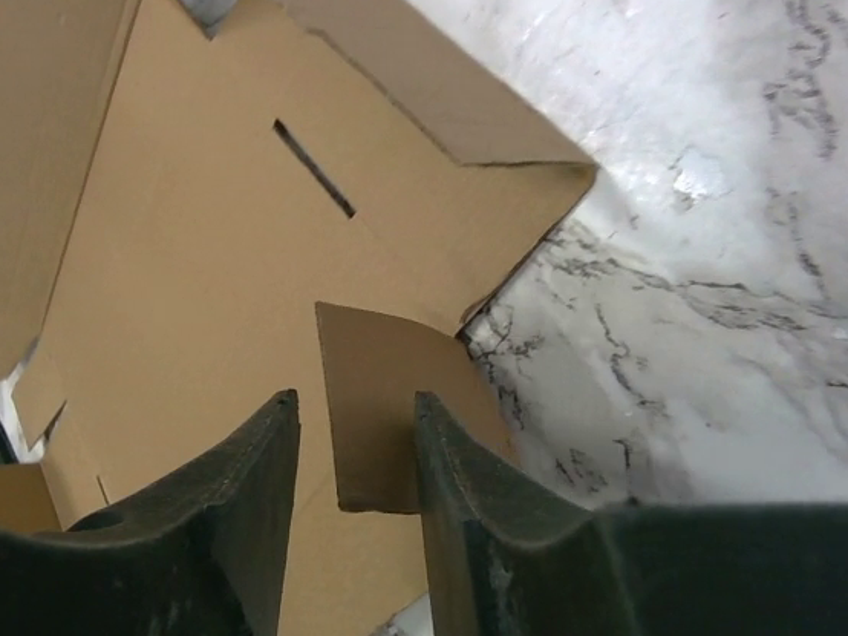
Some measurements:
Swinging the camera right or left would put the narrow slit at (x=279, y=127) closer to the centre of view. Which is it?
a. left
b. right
a. left
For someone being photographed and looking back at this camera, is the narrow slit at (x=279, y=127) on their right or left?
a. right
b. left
a. right
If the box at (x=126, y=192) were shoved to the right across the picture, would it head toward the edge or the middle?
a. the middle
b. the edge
a. the middle
